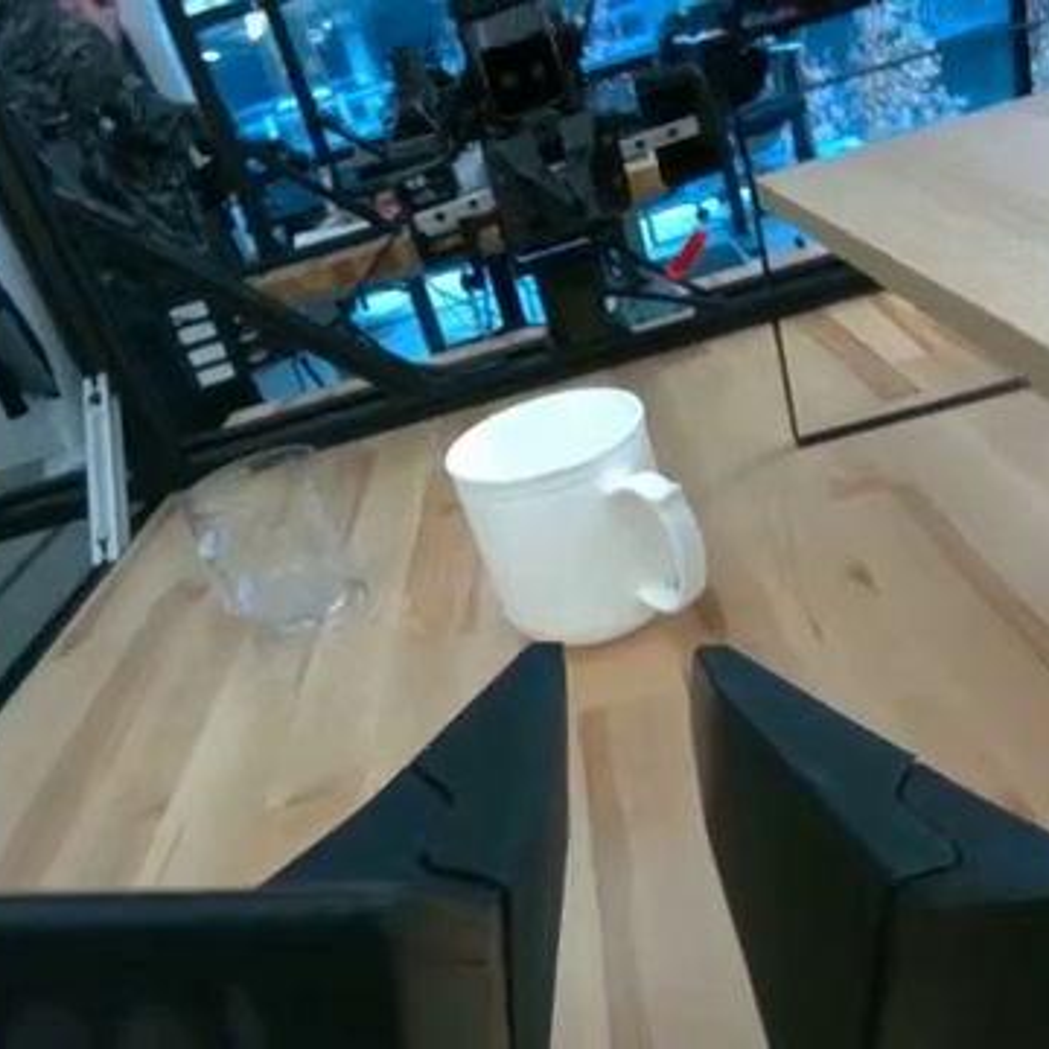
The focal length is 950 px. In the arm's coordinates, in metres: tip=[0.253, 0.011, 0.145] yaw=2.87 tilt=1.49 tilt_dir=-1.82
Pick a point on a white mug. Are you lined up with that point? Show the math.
White mug: at (581, 523)
Where the gripper would land if lowered vertically: below the picture
Offset right in the picture ≈ -0.030 m
Offset up in the picture ≈ 0.246 m
Picture right, in the arm's axes = (cos(yaw), sin(yaw)) = (cos(2.87), sin(2.87)) = (-0.963, 0.268)
Picture up, in the arm's axes = (-sin(yaw), cos(yaw)) = (-0.268, -0.963)
Move = offset right · picture right + offset up · picture up = -0.030 · (-0.963, 0.268) + 0.246 · (-0.268, -0.963) = (-0.037, -0.245) m
Goal = tip + move = (0.253, 0.011) + (-0.037, -0.245) = (0.216, -0.234) m
Length of the move = √((-0.037)² + (-0.245)²) = 0.248 m
Lined up (within 0.02 m)? 0.248 ≥ 0.02, so no
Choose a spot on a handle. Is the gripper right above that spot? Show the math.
Handle: at (645, 485)
Where the gripper would land if lowered vertically: below the picture
Offset right in the picture ≈ -0.003 m
Offset up in the picture ≈ 0.244 m
Picture right, in the arm's axes = (cos(yaw), sin(yaw)) = (cos(2.87), sin(2.87)) = (-0.963, 0.268)
Picture up, in the arm's axes = (-sin(yaw), cos(yaw)) = (-0.268, -0.963)
Move = offset right · picture right + offset up · picture up = -0.003 · (-0.963, 0.268) + 0.244 · (-0.268, -0.963) = (-0.063, -0.236) m
Goal = tip + move = (0.253, 0.011) + (-0.063, -0.236) = (0.190, -0.225) m
Length of the move = √((-0.063)² + (-0.236)²) = 0.244 m
Lined up (within 0.02 m)? 0.244 ≥ 0.02, so no
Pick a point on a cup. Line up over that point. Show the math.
Cup: at (269, 549)
Where the gripper would land if lowered vertically: below the picture
Offset right in the picture ≈ -0.209 m
Offset up in the picture ≈ 0.362 m
Picture right, in the arm's axes = (cos(yaw), sin(yaw)) = (cos(2.87), sin(2.87)) = (-0.963, 0.268)
Picture up, in the arm's axes = (-sin(yaw), cos(yaw)) = (-0.268, -0.963)
Move = offset right · picture right + offset up · picture up = -0.209 · (-0.963, 0.268) + 0.362 · (-0.268, -0.963) = (0.104, -0.405) m
Goal = tip + move = (0.253, 0.011) + (0.104, -0.405) = (0.357, -0.394) m
Length of the move = √(0.104² + (-0.405)²) = 0.418 m
Lined up to begin with (within 0.02 m)? 0.418 ≥ 0.02, so no
